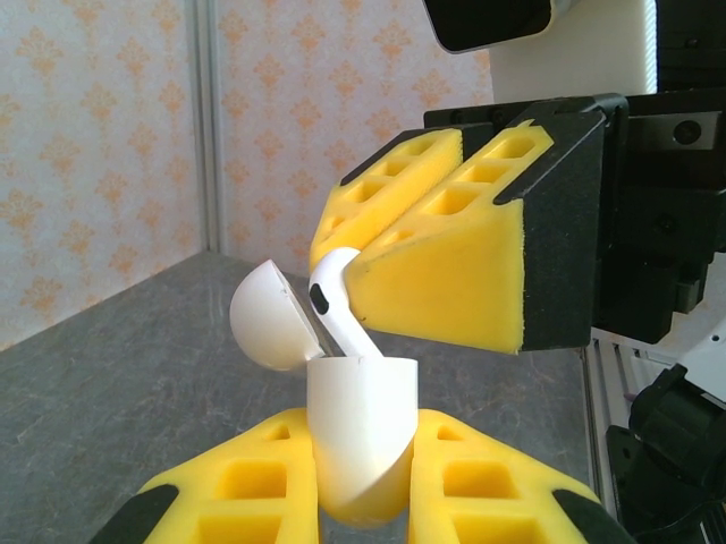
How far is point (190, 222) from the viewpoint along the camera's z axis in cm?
87.6

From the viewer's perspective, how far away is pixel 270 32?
731 millimetres

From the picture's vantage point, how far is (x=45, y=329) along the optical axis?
2.011ft

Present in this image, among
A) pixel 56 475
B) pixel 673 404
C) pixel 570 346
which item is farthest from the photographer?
pixel 56 475

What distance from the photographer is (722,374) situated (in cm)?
36.1

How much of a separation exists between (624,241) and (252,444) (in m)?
0.112

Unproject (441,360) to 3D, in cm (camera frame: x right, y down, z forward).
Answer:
(11.9, 12.4, 62.9)

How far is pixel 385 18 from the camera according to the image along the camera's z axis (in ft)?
2.165

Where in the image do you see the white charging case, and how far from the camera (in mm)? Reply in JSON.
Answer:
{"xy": [361, 436], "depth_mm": 73}

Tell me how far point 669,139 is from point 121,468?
0.492 metres

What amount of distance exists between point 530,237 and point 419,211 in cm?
2.4

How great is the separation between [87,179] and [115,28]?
0.719 feet

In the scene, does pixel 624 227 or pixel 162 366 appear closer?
pixel 624 227

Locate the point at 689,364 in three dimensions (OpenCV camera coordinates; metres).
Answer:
(0.285, 0.079, 0.380)

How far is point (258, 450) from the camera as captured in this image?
0.235ft

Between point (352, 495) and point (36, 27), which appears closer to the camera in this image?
point (352, 495)

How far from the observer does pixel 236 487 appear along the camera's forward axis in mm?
70

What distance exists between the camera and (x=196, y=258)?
2.792 ft
